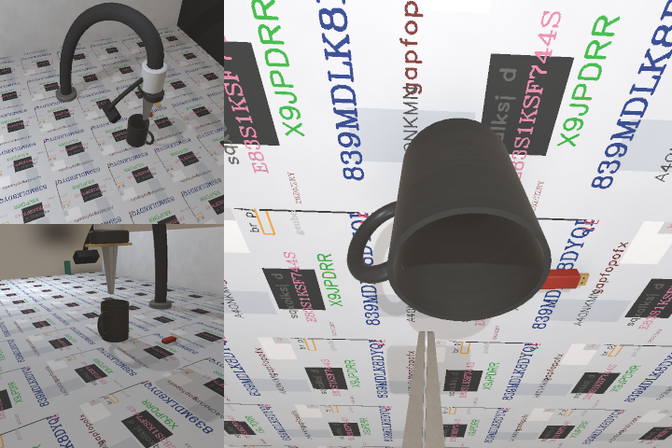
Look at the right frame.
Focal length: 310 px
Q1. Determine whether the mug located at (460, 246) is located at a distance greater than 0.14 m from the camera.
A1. yes

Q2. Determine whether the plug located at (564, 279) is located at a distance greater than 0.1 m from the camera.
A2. yes

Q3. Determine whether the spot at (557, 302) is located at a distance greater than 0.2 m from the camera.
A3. yes

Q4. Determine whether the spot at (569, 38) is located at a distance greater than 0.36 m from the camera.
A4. no

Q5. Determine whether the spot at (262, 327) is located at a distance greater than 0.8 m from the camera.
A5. no

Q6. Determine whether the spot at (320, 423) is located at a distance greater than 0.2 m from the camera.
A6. yes

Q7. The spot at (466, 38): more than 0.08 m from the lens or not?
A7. yes

